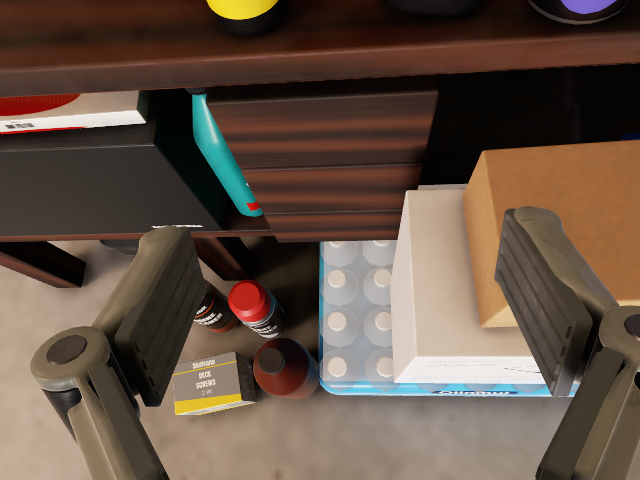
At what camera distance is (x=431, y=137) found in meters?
1.01

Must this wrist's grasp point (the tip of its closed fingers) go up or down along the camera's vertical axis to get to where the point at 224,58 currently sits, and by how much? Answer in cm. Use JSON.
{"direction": "up", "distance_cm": 12.3}

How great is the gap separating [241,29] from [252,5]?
20 millimetres

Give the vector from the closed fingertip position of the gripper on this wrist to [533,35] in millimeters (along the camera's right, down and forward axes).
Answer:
(123, -130, 151)

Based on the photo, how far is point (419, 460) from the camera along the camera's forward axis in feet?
2.61

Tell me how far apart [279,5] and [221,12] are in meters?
0.04

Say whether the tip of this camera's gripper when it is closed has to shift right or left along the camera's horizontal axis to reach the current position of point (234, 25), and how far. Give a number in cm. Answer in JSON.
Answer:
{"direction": "left", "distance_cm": 6.2}

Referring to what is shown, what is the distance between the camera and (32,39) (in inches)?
12.80

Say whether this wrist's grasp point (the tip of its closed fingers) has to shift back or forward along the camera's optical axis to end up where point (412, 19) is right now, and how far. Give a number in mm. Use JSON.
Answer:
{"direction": "forward", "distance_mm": 164}

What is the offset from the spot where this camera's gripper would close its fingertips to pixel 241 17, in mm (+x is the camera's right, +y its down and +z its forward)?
(-56, -143, 155)

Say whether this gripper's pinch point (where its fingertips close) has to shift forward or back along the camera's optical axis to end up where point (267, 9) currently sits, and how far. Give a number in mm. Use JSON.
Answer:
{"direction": "forward", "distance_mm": 156}

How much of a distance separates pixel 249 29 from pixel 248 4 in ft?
0.06

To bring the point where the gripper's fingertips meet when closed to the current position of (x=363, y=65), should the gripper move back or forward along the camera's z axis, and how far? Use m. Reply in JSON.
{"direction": "forward", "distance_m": 0.173}

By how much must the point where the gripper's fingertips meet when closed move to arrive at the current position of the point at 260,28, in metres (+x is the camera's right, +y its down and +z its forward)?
(-0.046, -0.141, 0.166)

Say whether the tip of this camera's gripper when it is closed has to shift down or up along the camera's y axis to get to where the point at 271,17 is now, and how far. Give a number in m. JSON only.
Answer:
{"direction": "up", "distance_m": 0.147}

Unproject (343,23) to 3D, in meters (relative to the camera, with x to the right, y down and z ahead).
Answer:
(0.015, -0.140, 0.304)

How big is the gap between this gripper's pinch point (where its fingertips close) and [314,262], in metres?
0.80

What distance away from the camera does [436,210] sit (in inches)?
15.41

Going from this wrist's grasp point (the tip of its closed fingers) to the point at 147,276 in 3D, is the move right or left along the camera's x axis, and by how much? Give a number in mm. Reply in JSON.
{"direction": "left", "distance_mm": 50}

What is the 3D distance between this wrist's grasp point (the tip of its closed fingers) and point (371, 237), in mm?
507
